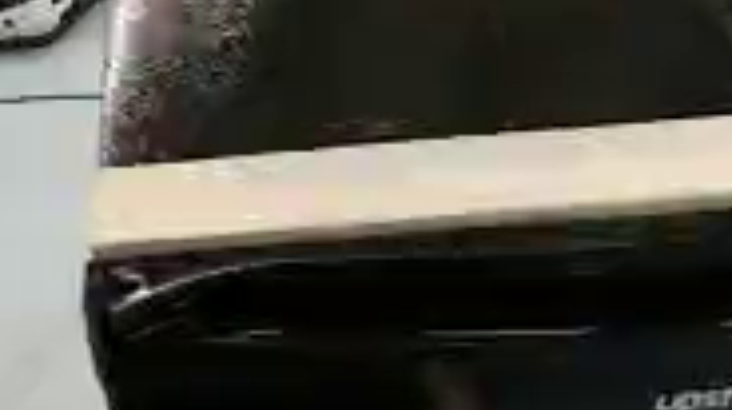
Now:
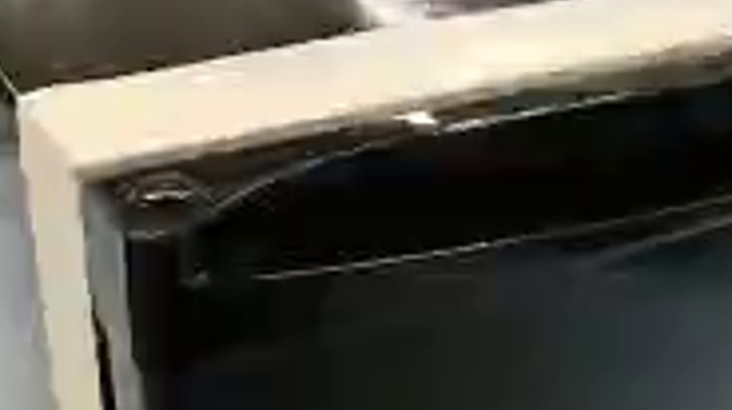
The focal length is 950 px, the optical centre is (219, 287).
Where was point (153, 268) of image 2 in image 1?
[110, 323]
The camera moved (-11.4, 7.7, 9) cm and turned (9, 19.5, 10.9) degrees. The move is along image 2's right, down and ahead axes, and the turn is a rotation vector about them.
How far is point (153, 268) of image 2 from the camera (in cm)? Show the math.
Same point in image 1: (110, 323)
Lens distortion: small
With the camera's turn undone = (110, 323) rotated by (-9, -19.5, -10.9) degrees = (-224, 543)
Disparity in x = -224 - 153 = -377 px
Pixels from centre = -224 - 219 = -443 px
Depth = (focal length × move right - pixels from centre × move ahead) / disparity = (950 × (-11.4) - (-443) × 9) / (-377) = (-10830 - (-3987)) / (-377) = -6843 / (-377) = 18.2 cm
